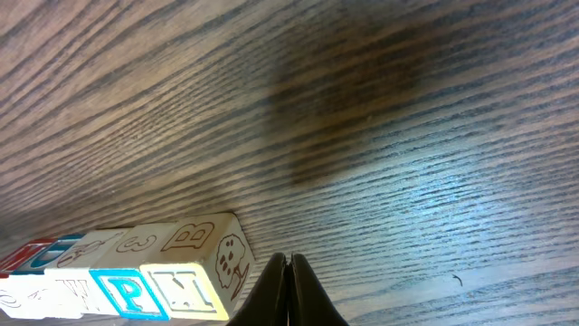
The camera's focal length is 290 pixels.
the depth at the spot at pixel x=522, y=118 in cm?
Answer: Roughly 8.4 cm
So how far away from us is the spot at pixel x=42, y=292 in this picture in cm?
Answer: Roughly 14.2 cm
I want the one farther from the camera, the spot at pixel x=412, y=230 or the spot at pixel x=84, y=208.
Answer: The spot at pixel x=84, y=208
